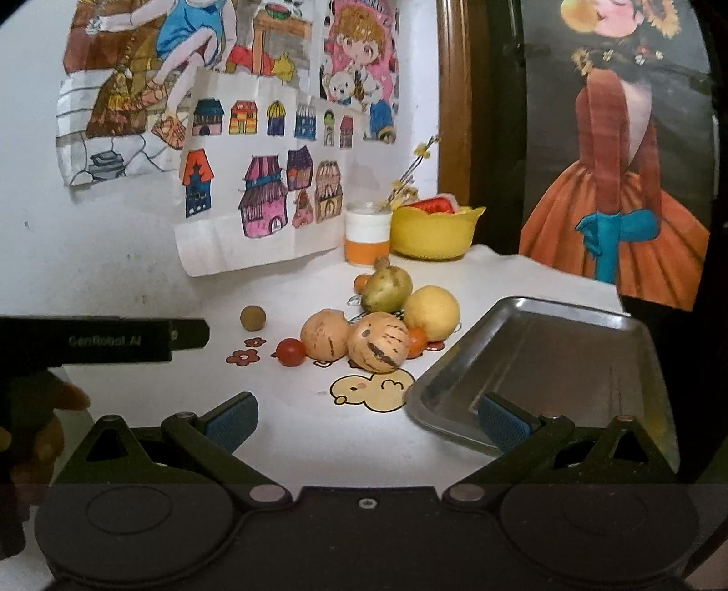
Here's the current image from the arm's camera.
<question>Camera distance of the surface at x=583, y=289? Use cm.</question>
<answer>51.9</answer>
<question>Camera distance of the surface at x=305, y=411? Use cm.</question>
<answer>23.4</answer>
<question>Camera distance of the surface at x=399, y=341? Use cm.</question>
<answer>26.4</answer>
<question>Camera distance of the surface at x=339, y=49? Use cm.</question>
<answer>46.1</answer>
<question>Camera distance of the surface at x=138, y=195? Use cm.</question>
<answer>28.9</answer>
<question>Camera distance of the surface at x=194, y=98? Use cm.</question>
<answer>29.8</answer>
